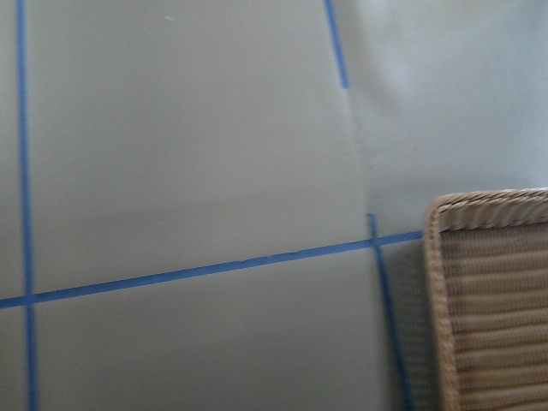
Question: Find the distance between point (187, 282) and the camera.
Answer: around 45.7 cm

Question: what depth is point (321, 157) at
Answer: around 50.2 cm

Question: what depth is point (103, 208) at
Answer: around 46.4 cm

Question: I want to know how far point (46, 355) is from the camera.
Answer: around 42.7 cm

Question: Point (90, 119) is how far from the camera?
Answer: around 48.3 cm

